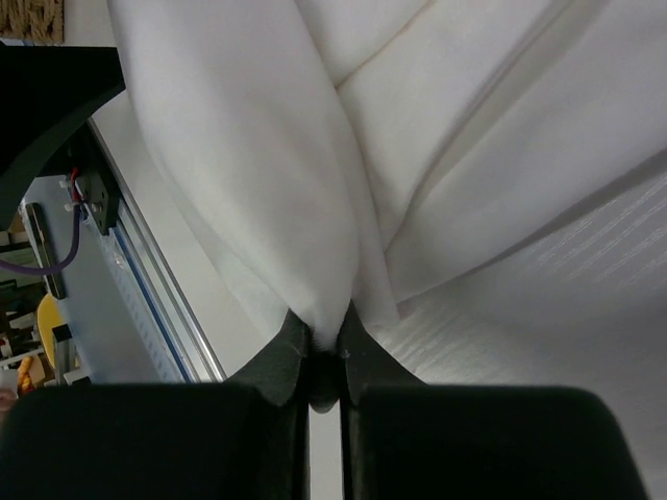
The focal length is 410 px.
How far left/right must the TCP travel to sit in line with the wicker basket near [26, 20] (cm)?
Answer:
Left: 26.0 centimeters.
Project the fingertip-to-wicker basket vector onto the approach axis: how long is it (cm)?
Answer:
29.9 centimeters.
